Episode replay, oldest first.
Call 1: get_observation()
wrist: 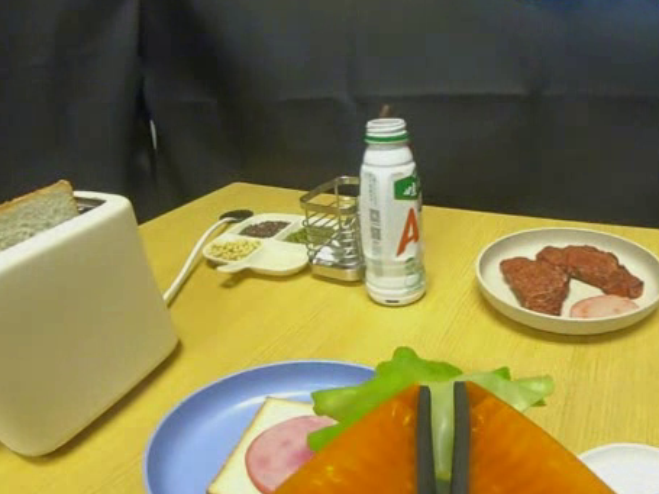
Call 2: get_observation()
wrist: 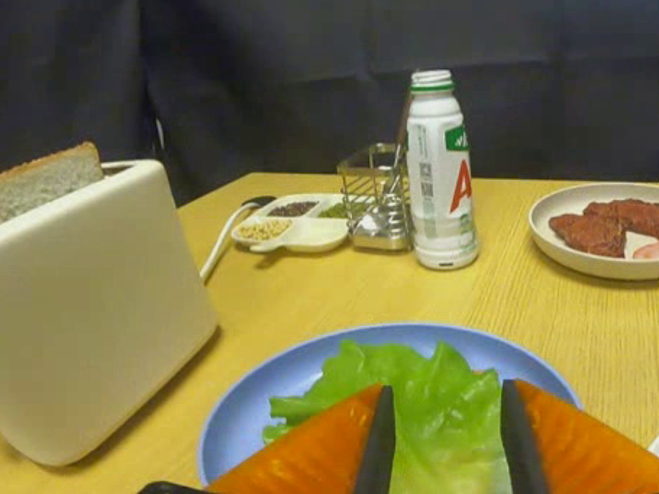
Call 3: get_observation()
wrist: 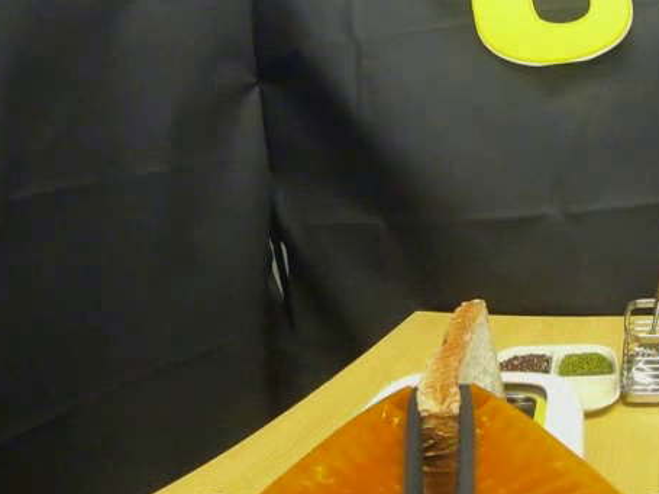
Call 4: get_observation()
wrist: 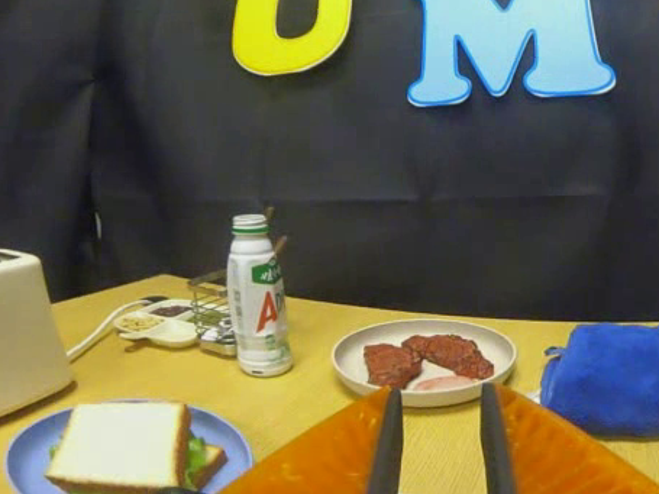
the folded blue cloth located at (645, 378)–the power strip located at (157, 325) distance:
62.0 cm
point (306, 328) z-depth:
70.5 cm
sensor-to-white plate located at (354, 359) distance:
55.1 cm
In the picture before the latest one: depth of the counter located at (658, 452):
32.0 cm
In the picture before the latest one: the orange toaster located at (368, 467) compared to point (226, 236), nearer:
The orange toaster located at (368, 467)
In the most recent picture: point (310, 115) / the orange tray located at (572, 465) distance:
84.6 cm
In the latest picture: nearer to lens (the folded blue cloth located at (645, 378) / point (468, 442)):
The folded blue cloth located at (645, 378)
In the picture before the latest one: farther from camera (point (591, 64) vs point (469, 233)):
Point (469, 233)
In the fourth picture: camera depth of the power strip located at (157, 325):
66.6 cm
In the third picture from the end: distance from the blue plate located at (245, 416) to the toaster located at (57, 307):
13.3 cm
